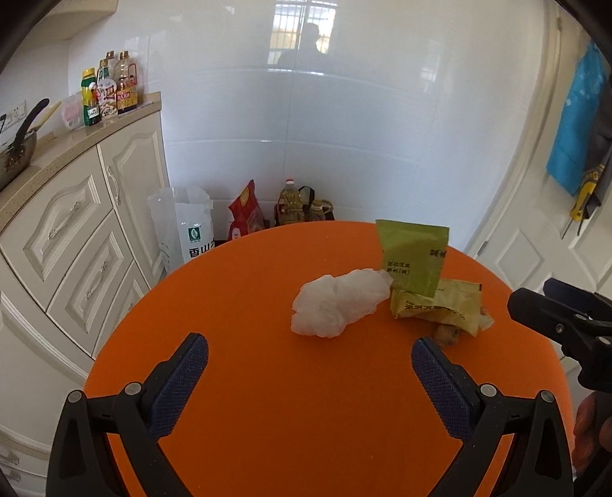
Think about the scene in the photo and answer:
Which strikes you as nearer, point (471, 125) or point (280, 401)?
point (280, 401)

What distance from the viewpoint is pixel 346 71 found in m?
0.720

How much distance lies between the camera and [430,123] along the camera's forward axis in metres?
0.823

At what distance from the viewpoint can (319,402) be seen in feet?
0.619

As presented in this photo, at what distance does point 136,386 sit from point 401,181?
1.149m

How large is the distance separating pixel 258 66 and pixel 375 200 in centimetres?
78.1

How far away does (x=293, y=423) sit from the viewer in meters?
0.173

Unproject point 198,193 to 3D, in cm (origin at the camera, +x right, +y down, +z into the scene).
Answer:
(-42.0, -21.8, 88.0)

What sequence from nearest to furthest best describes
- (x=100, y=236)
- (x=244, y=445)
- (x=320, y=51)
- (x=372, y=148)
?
(x=244, y=445) < (x=100, y=236) < (x=320, y=51) < (x=372, y=148)

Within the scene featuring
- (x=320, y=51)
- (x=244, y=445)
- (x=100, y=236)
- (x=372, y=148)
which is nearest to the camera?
(x=244, y=445)

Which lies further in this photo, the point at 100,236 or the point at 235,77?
the point at 235,77

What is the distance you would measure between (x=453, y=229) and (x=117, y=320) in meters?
1.578

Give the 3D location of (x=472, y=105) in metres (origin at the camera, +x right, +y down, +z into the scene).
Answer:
(0.702, -0.609, 0.726)

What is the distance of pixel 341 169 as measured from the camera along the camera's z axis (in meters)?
1.017

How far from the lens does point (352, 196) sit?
111.1cm

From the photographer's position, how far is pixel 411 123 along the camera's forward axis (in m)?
0.840

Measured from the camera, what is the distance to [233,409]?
6.87 inches

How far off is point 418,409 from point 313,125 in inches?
37.41

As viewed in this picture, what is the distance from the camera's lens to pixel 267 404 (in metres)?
0.183

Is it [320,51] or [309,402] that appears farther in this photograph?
[320,51]

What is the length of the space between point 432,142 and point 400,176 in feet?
0.726

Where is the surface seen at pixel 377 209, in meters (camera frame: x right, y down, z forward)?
(0.347, -0.190, 1.157)

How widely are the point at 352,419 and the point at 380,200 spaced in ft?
3.476
